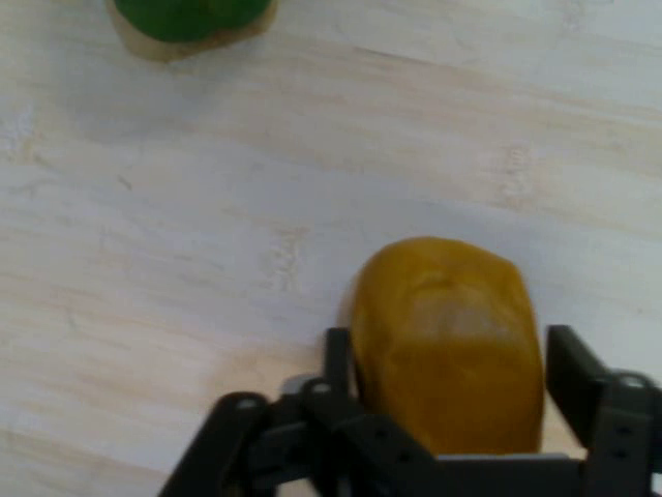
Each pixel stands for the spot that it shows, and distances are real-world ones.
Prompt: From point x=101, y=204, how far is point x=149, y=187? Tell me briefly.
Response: About 0.019 m apart.

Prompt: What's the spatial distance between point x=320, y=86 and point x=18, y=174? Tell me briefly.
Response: Roughly 0.109 m.

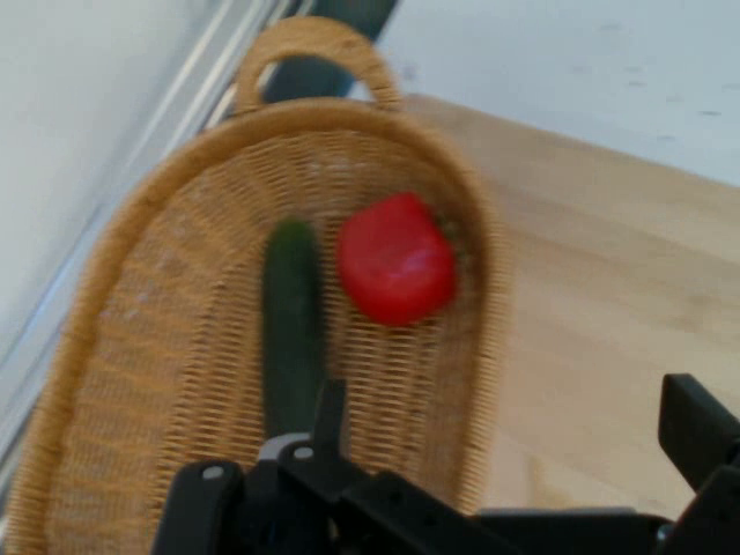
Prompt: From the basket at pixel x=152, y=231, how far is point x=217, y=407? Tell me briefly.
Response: About 0.122 m apart.

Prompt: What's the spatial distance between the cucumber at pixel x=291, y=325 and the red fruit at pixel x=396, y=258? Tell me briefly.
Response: Roughly 0.076 m.

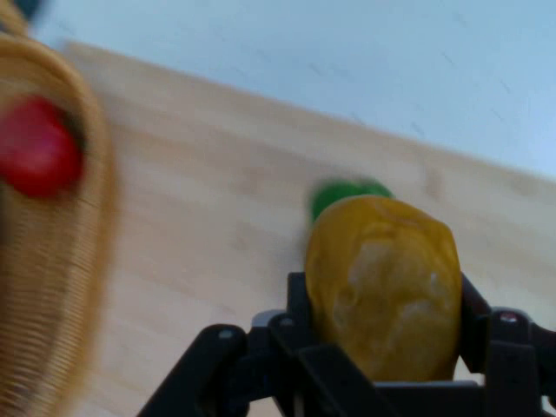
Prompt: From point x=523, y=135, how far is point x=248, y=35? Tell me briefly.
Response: About 0.253 m apart.

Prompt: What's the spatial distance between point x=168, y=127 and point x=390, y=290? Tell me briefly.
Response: Roughly 0.339 m.

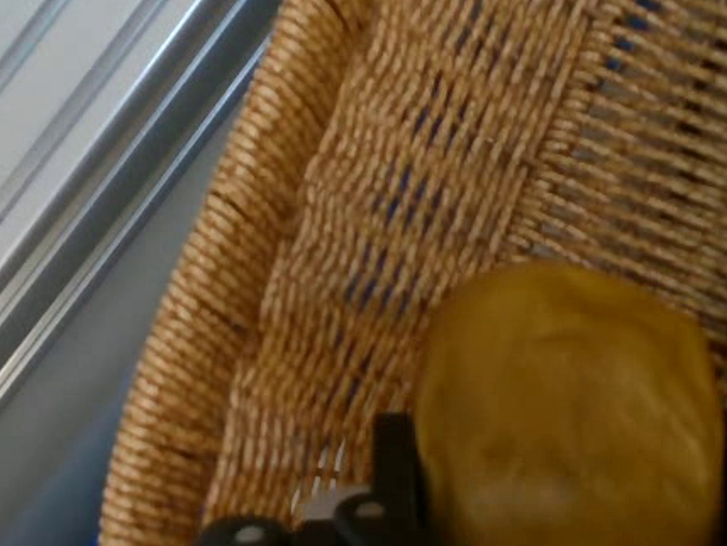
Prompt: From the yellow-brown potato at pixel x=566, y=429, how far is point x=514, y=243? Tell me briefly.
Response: About 0.090 m apart.

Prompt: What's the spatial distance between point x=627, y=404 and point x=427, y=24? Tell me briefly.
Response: Roughly 0.110 m.

